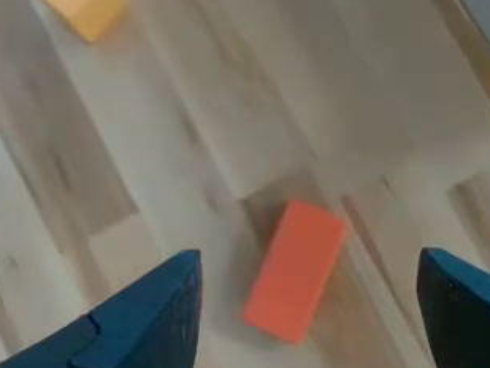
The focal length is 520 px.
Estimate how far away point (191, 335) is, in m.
0.095
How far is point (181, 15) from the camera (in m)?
0.264
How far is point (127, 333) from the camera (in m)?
0.069
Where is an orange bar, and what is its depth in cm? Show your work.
Location: (294, 272)
Edges: (269, 334), (322, 206)
Size in the image = sqrt((322 - 269)^2 + (334 - 206)^2) = 139 px
Physical size ≈ 6.3 cm
Depth = focal length * physical size / size in the image = 520 * 6.3 / 139 = 23.6 cm
